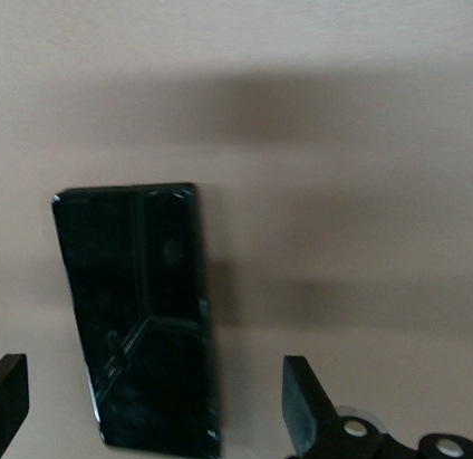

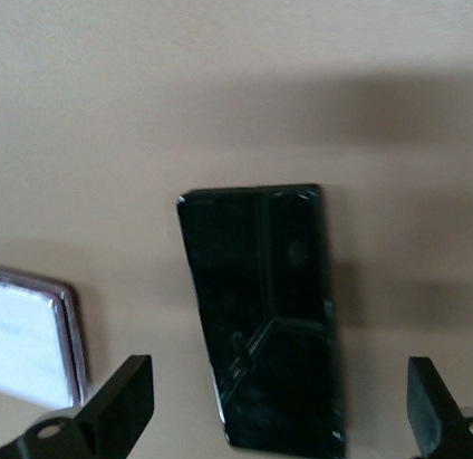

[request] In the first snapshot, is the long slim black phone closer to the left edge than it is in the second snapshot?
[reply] Yes.
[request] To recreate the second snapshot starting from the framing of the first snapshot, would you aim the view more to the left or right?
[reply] Left.
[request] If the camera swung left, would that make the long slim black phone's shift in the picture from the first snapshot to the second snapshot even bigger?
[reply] Yes.
